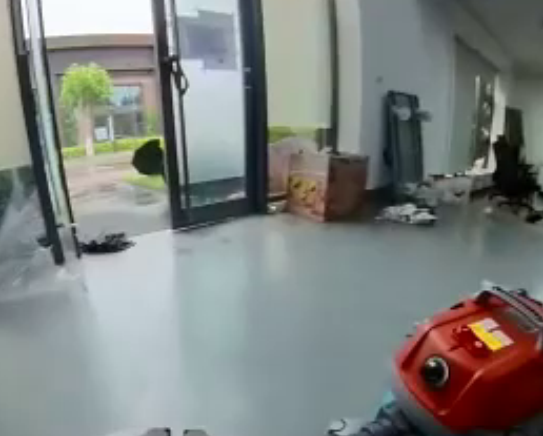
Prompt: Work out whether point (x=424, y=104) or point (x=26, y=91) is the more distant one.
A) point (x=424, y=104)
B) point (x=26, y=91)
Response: A

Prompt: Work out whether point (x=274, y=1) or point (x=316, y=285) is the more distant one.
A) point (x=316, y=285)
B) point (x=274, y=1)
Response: B

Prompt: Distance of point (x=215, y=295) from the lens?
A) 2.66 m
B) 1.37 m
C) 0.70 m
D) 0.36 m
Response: B

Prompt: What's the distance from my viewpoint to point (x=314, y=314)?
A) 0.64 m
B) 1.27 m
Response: B

